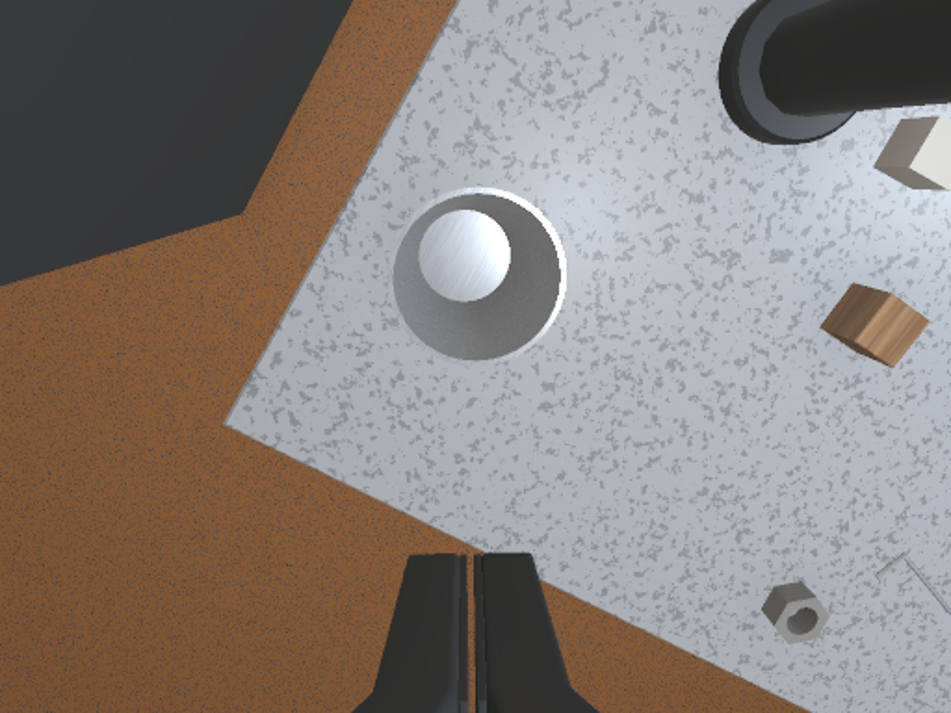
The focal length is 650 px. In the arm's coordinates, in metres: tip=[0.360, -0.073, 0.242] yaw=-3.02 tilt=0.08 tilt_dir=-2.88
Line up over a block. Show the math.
Block: at (875, 324)
Going straight down, the gripper lands at: (427, 276)
Error right in the picture ~ 0.280 m
Error up in the picture ~ -0.033 m
Picture right, in the arm's axes = (cos(yaw), sin(yaw)) = (cos(-3.02), sin(-3.02)) = (-0.993, -0.121)
Picture up, in the arm's axes = (-sin(yaw), cos(yaw)) = (0.121, -0.993)
Move = error right * picture right + error up * picture up = 0.280 * (-0.993, -0.121) + (-0.033) * (0.121, -0.993) = (-0.282, -0.001) m
Goal = tip + move = (0.360, -0.073) + (-0.282, -0.001) = (0.078, -0.074) m
Distance to move = sqrt((-0.282)**2 + (-0.001)**2) = 0.282 m
Lined up already (within 0.02 m)? 0.282 >= 0.02, so no
